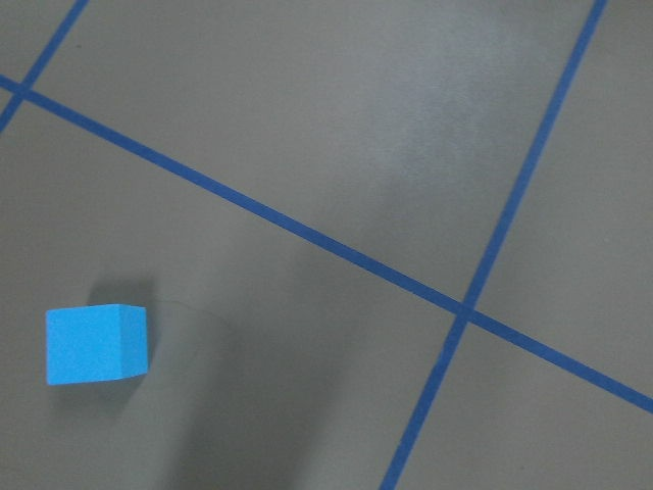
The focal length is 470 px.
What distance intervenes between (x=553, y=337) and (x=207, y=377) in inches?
10.58

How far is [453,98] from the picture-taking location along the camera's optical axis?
394 mm

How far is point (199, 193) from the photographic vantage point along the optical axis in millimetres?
375

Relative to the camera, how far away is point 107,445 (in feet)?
1.134

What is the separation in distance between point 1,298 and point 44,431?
105 millimetres

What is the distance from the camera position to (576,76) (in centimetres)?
40.1

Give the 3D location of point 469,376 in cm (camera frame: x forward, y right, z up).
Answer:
(36.1, 11.0, -10.2)

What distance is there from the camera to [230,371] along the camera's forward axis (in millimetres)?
356

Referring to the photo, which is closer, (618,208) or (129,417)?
(129,417)

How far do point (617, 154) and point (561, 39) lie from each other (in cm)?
11.1

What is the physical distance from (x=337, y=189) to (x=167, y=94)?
16.0 centimetres

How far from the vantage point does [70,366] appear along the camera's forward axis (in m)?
0.304

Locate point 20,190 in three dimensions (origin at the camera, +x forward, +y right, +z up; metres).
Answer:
(0.371, -0.242, 0.042)

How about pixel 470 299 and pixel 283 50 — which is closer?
pixel 470 299

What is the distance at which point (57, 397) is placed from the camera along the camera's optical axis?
349 millimetres

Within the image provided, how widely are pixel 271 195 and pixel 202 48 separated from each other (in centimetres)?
13.9

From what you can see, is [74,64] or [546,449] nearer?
[546,449]

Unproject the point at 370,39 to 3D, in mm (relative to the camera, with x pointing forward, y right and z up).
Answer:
(399, 37, 173)

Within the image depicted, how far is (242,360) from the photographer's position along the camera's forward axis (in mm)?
358

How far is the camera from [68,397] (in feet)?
1.147

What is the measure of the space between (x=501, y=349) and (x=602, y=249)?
11.7 cm
